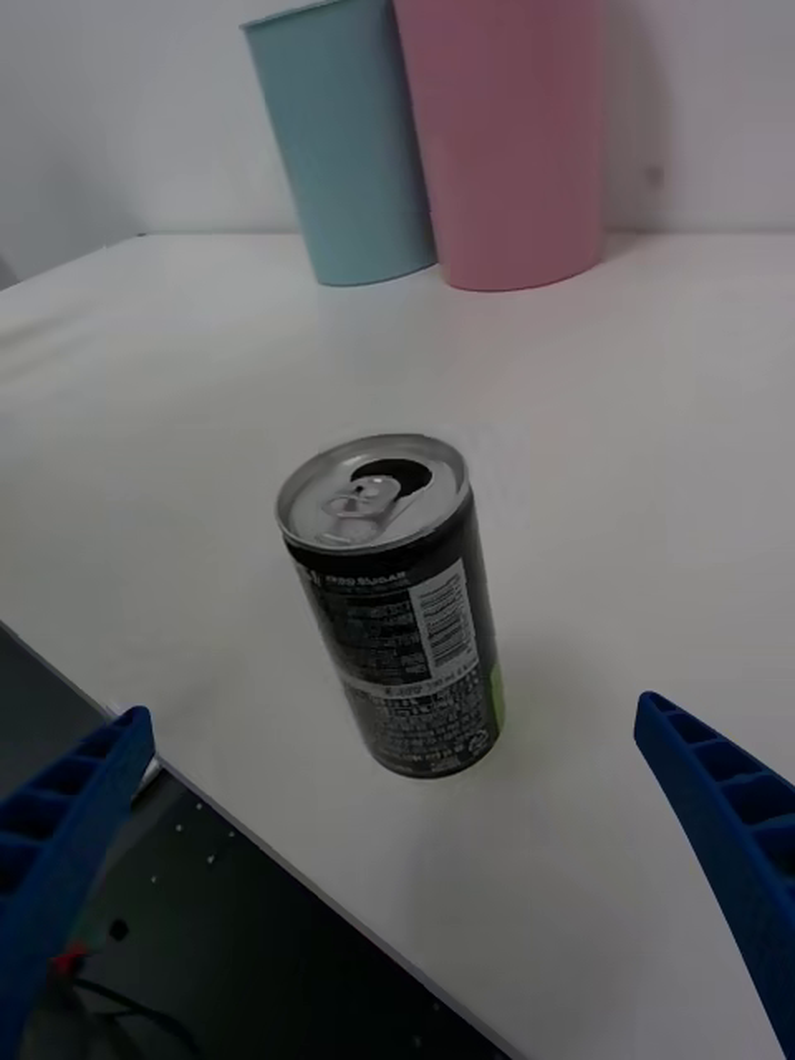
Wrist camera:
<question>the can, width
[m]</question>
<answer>roughly 0.049 metres</answer>
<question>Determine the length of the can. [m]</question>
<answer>roughly 0.112 metres</answer>
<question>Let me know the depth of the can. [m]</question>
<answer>roughly 0.166 metres</answer>
